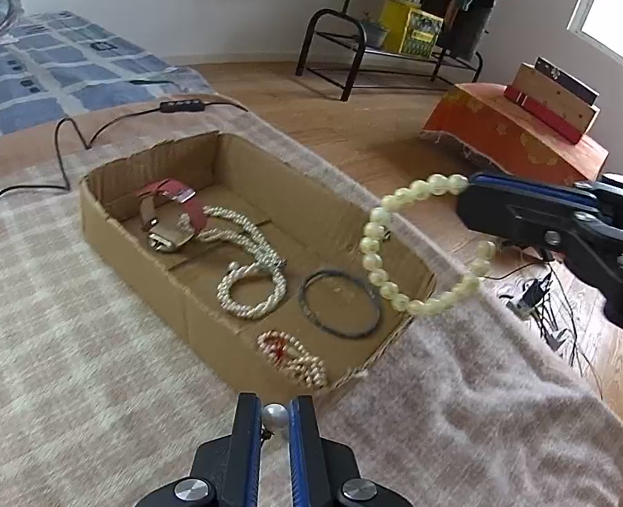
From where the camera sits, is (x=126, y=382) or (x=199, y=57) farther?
(x=199, y=57)

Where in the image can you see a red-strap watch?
(171, 210)

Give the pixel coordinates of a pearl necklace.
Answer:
[250,286]

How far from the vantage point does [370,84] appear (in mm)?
2206

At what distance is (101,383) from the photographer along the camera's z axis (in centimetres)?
24.2

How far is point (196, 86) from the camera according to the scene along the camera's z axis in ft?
2.325

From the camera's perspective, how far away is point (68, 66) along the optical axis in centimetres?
70.7

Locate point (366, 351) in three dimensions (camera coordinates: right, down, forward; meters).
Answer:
(0.043, 0.075, 0.322)

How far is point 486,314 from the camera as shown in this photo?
1.336 feet

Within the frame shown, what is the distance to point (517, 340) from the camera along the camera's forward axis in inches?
15.75

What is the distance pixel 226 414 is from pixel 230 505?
7.81 inches

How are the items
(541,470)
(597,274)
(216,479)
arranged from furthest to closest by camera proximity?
(541,470), (597,274), (216,479)

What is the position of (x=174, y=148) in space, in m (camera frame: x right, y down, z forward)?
(-0.127, -0.102, 0.379)

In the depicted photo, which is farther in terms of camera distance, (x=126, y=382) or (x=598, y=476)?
(x=598, y=476)

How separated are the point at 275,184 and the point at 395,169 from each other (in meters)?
1.095

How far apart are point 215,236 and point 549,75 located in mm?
1903

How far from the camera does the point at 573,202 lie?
13.5 cm

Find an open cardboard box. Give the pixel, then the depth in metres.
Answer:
(147, 279), 0.275 metres

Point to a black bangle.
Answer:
[339, 313]

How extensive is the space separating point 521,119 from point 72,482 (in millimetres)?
1800

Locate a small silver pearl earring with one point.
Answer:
(274, 416)

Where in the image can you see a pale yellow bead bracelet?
[377, 258]

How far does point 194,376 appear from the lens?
0.885ft
